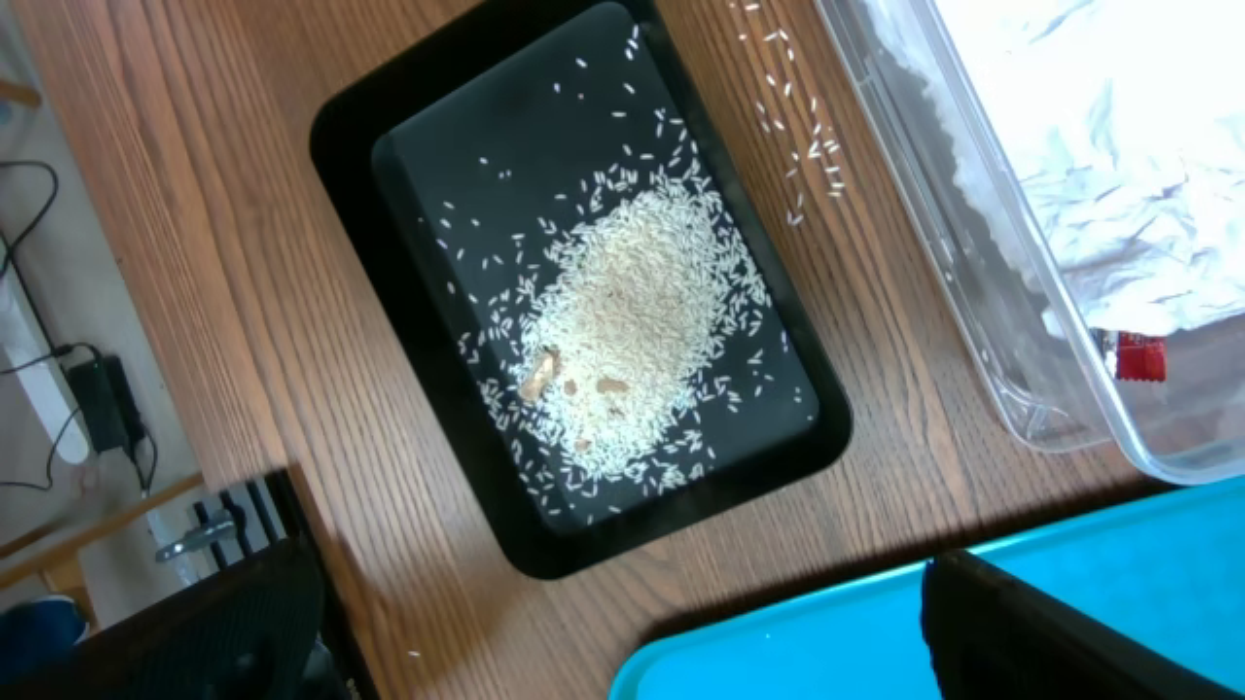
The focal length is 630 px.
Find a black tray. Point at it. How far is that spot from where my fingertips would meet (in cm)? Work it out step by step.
Where the fingertips would meet: pixel (619, 576), depth ≈ 9.5 cm
Black tray: pixel (370, 117), depth ≈ 34.5 cm
Forward = object depth - fingertip depth = 34.5 - 9.5 = 25.0 cm
Right of the fingertips ≈ -13.9 cm
Down from the fingertips ≈ -16.3 cm
Distance = √(forward² + right² + down²) = √(25.0² + (-13.9)² + (-16.3)²) = 32.9 cm
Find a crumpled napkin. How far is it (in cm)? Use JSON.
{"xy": [1109, 195], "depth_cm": 25.8}
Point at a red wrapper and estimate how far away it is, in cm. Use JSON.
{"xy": [1138, 354], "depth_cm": 25.3}
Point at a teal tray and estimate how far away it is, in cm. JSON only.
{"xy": [818, 623], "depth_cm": 33.6}
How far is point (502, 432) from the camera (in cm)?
35.8
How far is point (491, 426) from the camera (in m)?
0.358
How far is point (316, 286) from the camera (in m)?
0.370
